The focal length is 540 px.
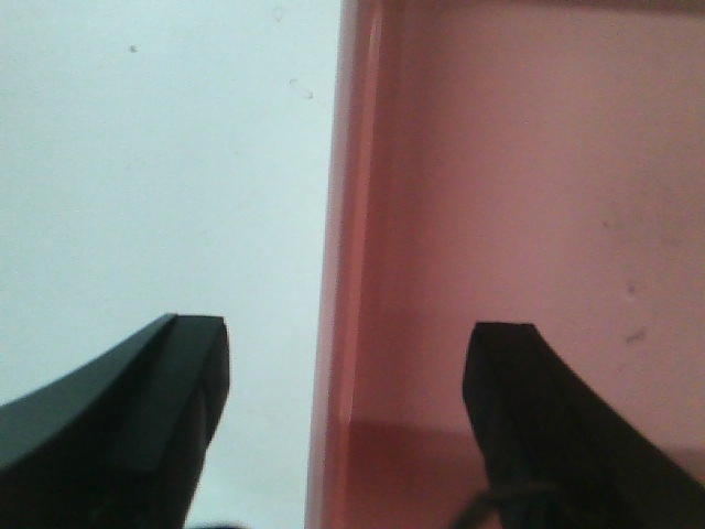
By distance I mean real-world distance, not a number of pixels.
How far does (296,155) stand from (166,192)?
0.218ft

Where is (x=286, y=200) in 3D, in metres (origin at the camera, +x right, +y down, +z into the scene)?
(-0.027, -0.019, 0.264)

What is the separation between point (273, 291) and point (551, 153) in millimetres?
145

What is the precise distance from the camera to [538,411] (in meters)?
0.088

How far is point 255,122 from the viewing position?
0.262 metres

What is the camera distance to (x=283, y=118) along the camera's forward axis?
26.1 cm

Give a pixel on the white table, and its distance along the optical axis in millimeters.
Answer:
(166, 165), 266 millimeters

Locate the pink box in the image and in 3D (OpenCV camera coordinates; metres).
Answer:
[529, 198], at (0.085, -0.019, 0.251)

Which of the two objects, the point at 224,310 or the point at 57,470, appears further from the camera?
the point at 224,310

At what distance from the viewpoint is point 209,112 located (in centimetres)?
26.3

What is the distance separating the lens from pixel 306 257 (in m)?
0.266

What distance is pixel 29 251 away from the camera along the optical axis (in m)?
0.273

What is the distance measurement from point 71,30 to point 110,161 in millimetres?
63

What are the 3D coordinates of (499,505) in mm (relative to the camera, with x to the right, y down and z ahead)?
(25, 42, 87)

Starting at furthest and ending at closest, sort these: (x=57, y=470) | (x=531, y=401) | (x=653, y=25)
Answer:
(x=653, y=25)
(x=531, y=401)
(x=57, y=470)

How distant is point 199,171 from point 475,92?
0.135 meters

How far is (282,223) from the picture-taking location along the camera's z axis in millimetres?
265

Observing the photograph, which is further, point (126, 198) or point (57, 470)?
point (126, 198)

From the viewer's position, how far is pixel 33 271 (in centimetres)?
27.4
